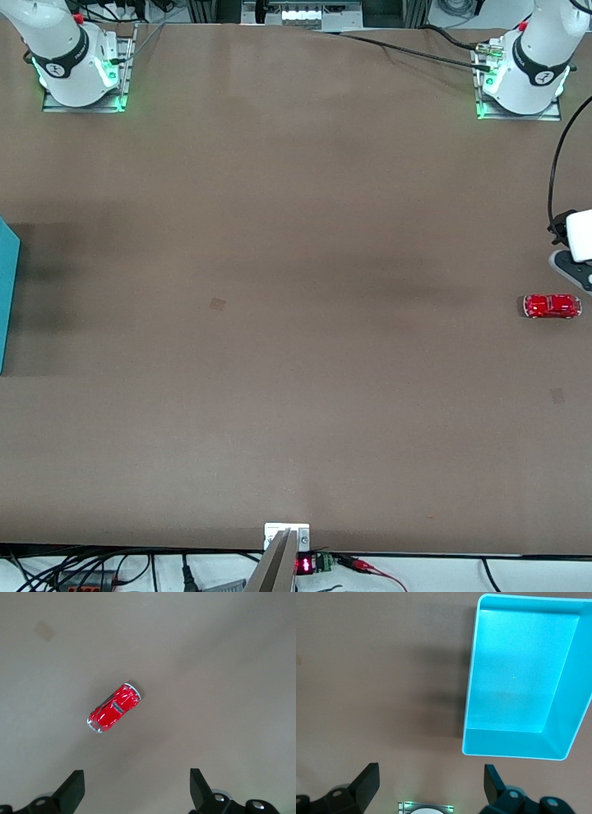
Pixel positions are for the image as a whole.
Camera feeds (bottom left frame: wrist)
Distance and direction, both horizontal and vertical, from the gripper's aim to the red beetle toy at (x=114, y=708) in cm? 5.4 cm left, 4.2 cm up.
